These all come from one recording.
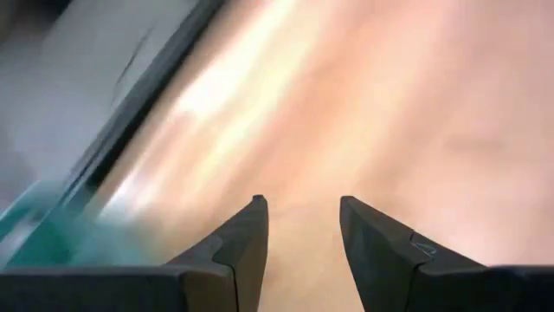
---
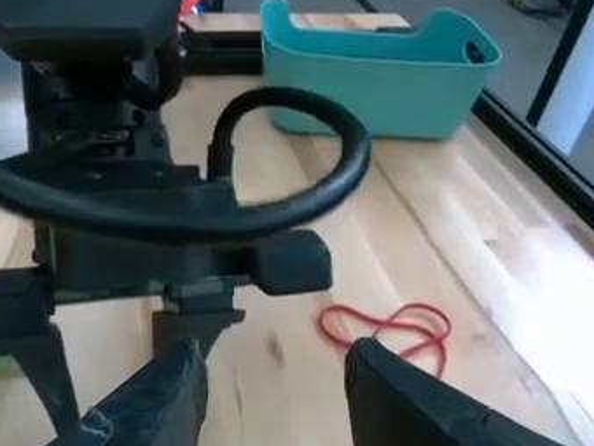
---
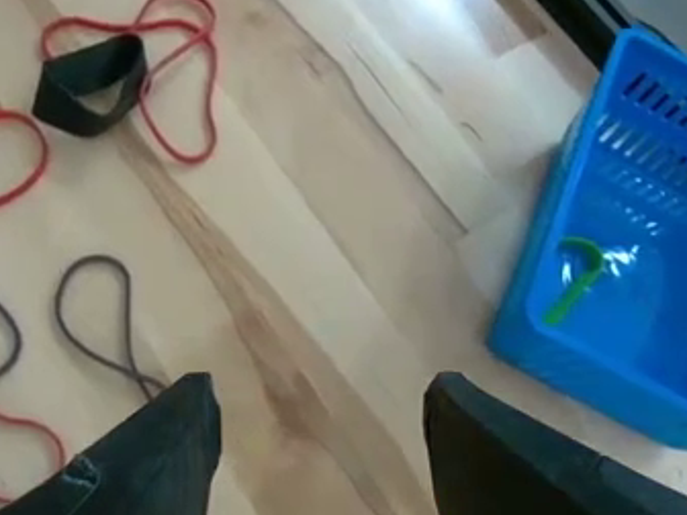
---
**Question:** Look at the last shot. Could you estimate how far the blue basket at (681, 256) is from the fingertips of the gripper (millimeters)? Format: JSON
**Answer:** {"result_mm": 271}

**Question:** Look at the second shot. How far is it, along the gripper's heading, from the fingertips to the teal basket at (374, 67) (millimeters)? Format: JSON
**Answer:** {"result_mm": 392}

